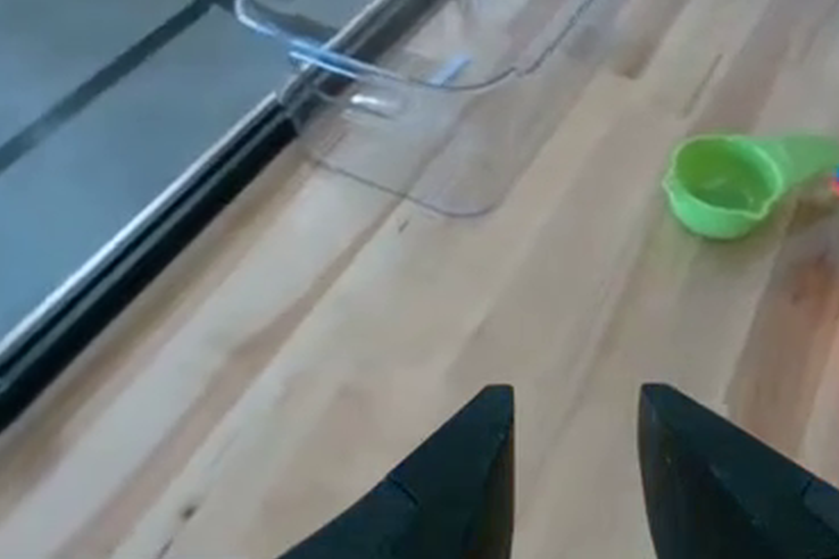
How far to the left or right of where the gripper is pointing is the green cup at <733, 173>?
right by 0.121 m
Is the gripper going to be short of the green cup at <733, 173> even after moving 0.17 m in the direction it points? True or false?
true
